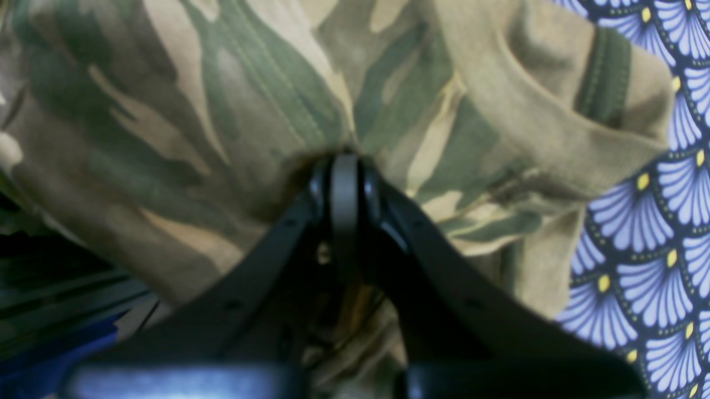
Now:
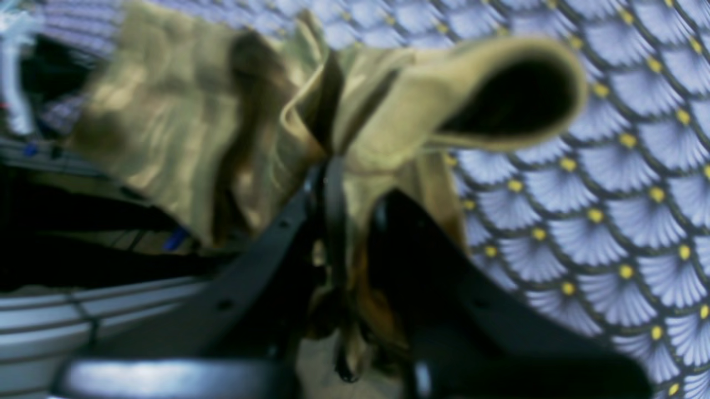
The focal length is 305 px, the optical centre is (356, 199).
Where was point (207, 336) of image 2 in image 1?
on the gripper
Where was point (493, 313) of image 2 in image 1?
on the gripper
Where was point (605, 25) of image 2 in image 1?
out of view
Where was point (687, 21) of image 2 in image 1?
out of view
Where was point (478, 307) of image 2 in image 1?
on the gripper
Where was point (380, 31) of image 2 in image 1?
out of view
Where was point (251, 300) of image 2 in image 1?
on the gripper
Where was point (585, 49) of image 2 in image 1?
out of view
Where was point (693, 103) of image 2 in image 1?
out of view
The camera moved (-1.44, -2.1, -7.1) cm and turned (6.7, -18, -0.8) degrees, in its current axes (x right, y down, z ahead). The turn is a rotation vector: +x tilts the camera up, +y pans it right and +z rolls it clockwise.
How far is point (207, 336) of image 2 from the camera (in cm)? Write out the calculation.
In image 1: it moves with the camera, so can't triangulate
Estimated depth ≈ 5.0 cm
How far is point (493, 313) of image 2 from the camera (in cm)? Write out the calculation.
In image 1: it moves with the camera, so can't triangulate
Estimated depth ≈ 5.6 cm
